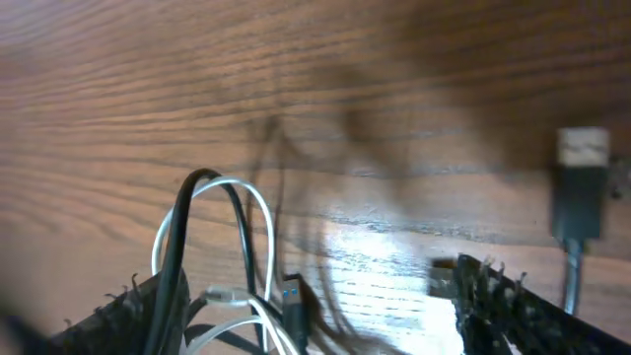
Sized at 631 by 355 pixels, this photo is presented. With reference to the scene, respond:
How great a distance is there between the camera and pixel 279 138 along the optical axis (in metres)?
0.168

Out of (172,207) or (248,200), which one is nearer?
(248,200)

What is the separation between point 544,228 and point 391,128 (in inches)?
2.81

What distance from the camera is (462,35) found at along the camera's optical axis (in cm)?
12.4

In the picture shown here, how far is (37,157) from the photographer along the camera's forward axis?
0.905 ft

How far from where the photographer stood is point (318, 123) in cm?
15.7

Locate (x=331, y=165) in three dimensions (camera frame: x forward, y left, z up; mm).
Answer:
(158, -9, 5)

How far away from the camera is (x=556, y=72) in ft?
0.372

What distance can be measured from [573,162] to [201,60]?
18.1cm

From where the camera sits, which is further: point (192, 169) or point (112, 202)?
point (112, 202)

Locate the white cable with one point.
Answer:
[270, 237]

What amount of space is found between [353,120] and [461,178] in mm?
53

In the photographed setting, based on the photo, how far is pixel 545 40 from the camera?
0.371 ft

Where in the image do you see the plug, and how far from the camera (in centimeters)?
(581, 192), 11.6 centimeters

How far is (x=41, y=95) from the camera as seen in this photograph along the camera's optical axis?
25.5 cm

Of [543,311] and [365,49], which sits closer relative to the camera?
[543,311]

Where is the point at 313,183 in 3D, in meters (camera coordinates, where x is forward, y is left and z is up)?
(0.164, 0.000, -0.004)

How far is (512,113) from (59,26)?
294 mm

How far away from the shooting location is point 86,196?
25.5 centimetres
